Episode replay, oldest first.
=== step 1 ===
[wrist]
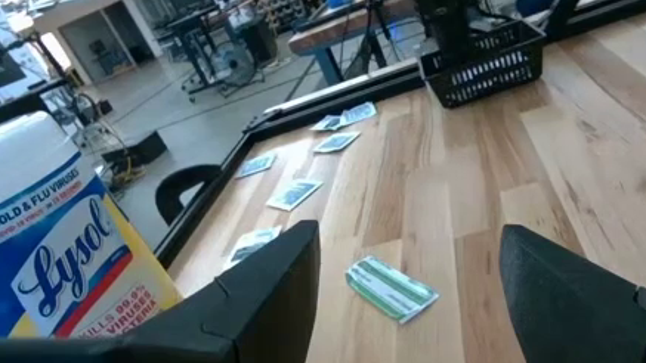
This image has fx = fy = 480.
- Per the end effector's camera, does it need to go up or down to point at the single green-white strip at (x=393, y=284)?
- Down
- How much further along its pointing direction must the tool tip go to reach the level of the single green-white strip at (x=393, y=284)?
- 0.220 metres
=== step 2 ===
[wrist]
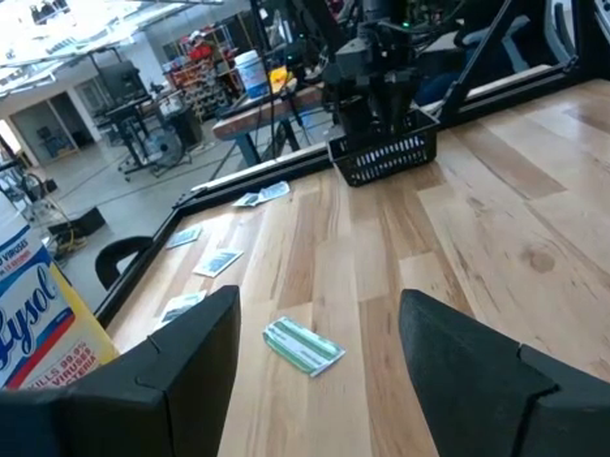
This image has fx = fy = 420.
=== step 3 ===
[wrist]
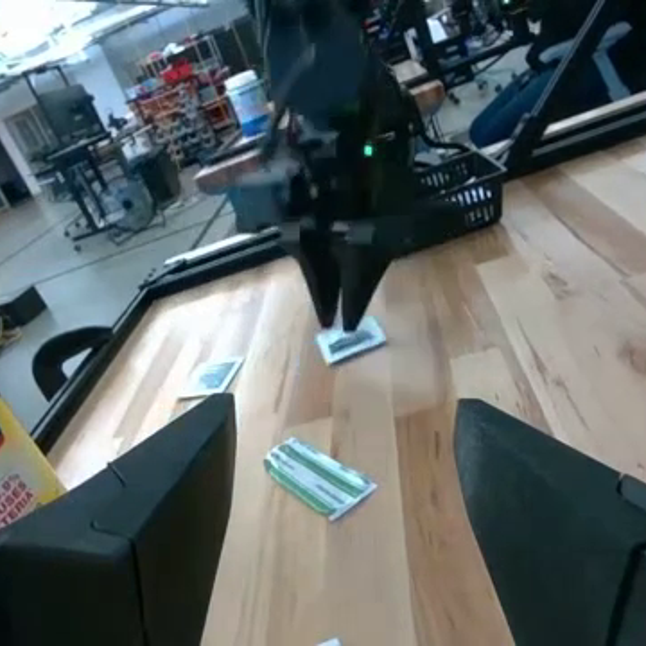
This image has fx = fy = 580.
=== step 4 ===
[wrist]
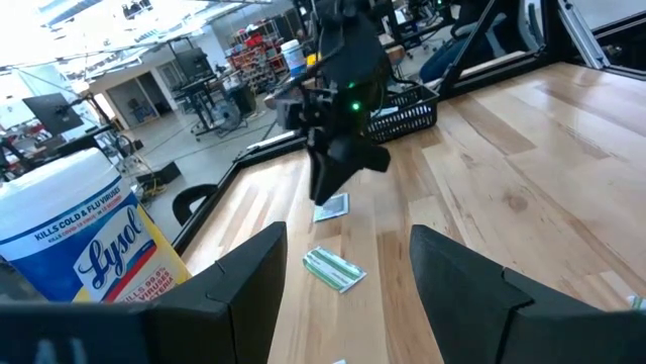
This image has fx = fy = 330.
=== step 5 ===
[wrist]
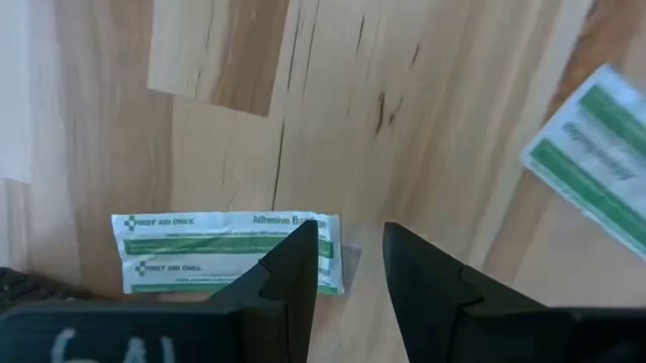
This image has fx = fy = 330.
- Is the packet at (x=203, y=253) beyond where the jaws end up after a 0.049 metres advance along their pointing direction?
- No
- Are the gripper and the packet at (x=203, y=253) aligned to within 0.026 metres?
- No
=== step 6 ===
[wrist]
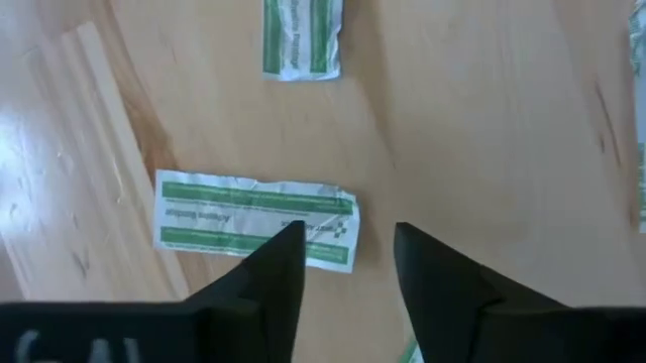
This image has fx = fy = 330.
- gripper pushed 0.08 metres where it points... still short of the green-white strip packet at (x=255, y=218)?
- No
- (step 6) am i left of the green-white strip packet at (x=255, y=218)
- No
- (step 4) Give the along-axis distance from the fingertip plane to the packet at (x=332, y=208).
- 0.354 metres
